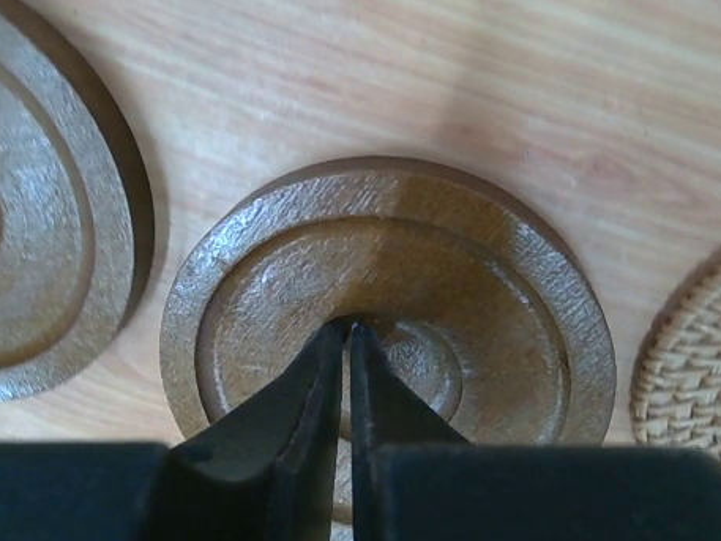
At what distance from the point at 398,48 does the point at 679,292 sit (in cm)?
8.3

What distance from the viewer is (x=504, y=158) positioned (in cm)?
13.1

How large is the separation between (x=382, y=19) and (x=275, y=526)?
98 millimetres

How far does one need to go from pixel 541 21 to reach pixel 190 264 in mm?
93

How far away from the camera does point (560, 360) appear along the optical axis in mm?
142

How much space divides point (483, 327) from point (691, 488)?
11.0cm

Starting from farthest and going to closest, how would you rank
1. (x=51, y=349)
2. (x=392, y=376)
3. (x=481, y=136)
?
(x=51, y=349)
(x=481, y=136)
(x=392, y=376)

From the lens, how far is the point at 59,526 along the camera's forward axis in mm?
31

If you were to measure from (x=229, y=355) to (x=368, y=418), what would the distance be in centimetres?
7.4

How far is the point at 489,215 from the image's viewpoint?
13.0 cm

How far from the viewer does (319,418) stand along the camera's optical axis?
9.8cm

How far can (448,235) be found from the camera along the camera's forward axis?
13.3 centimetres

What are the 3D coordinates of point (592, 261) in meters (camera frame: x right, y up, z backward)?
(0.053, 0.002, -0.138)

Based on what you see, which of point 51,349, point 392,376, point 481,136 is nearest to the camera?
point 392,376

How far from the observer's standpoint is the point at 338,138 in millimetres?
134

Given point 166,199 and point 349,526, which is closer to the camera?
point 166,199

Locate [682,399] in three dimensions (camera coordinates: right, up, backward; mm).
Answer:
(78, -31, -146)

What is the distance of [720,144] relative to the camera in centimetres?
12.3

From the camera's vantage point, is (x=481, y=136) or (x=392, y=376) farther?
(x=481, y=136)

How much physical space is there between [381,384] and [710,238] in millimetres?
83

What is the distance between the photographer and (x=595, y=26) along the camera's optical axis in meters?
0.118

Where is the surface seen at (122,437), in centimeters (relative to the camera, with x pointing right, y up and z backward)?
(-6.9, -4.9, -18.0)
